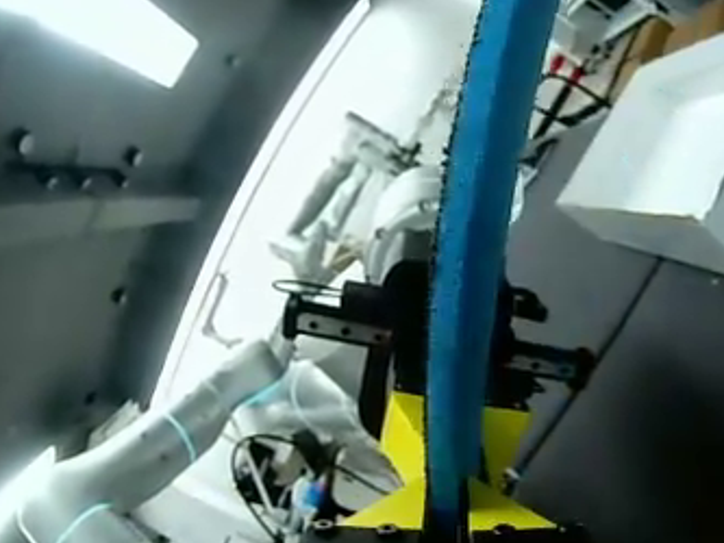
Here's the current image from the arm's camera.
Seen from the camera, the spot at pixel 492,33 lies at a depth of 0.2 ft.
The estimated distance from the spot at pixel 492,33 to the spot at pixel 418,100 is 16.0 ft.
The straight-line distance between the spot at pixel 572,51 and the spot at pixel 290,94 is 10.1 ft.
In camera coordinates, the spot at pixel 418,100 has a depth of 15.0 ft.
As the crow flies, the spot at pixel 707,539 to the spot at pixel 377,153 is 5.1 ft.
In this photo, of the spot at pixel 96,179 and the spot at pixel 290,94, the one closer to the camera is the spot at pixel 96,179.
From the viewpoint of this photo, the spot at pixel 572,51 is 14.1 ft away.
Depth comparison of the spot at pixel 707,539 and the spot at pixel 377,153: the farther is the spot at pixel 377,153.
